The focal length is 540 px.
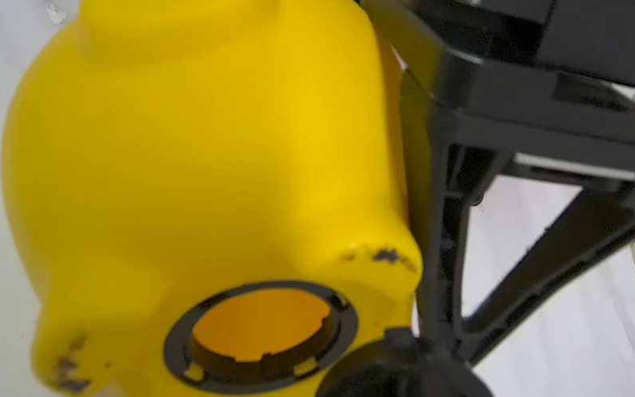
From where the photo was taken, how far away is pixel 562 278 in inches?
5.09

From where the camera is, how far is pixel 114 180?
10.3 centimetres

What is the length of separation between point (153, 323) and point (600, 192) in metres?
0.10

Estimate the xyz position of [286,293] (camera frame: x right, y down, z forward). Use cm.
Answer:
(-0.6, 1.9, 12.6)

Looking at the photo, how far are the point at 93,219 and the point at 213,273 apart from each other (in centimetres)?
2.3

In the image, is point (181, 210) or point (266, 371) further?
point (266, 371)

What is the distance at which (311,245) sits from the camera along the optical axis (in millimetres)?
100

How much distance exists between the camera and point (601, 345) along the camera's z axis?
0.42 meters

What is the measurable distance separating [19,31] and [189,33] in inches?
4.21

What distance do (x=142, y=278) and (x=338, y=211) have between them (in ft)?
0.12

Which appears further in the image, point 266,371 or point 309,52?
point 266,371

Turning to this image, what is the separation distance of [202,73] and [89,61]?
2.1 centimetres

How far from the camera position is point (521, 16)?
0.291 ft

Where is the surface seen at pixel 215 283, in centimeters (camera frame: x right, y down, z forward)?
(-1.9, 1.5, 11.0)

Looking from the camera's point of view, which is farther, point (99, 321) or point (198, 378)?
point (198, 378)

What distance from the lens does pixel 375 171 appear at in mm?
106

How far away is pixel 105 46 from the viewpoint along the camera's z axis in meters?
0.10

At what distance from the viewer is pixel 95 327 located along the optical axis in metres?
0.10

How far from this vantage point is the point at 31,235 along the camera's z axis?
110mm

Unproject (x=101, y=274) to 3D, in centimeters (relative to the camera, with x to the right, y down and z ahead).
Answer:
(-3.8, 1.2, 10.5)
